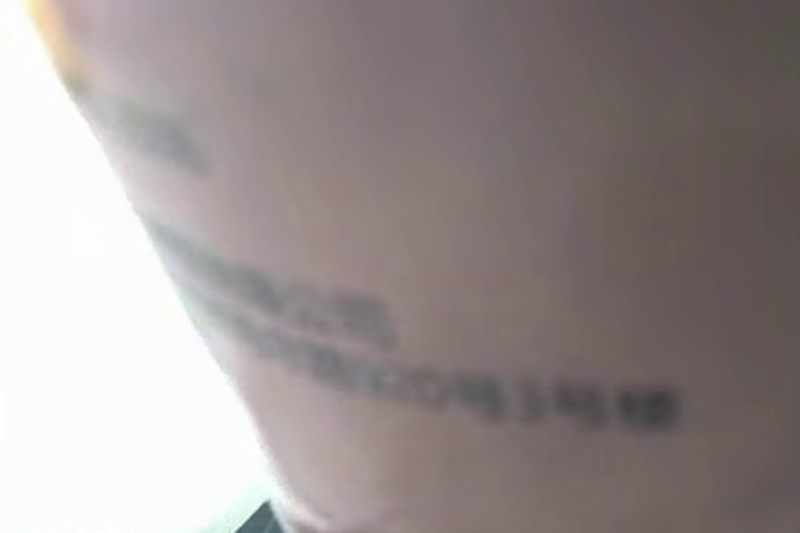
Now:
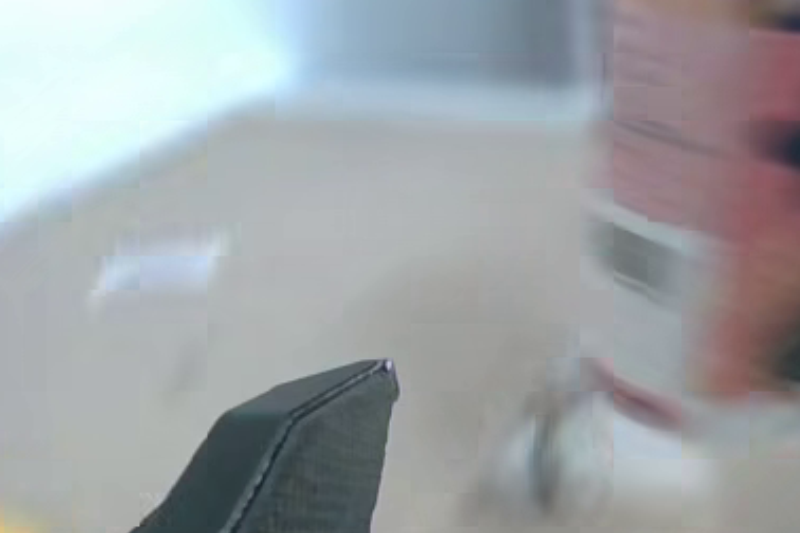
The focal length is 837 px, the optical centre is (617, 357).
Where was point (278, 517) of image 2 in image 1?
on the gripper
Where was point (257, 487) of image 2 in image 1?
on the gripper
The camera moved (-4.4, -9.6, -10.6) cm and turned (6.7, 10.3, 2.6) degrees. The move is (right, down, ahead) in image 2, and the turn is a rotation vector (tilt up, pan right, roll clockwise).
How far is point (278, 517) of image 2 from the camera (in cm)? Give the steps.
In image 1: it moves with the camera, so can't triangulate
Depth: about 6.9 cm
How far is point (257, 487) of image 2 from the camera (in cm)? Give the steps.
In image 1: it moves with the camera, so can't triangulate
Depth: about 6.7 cm
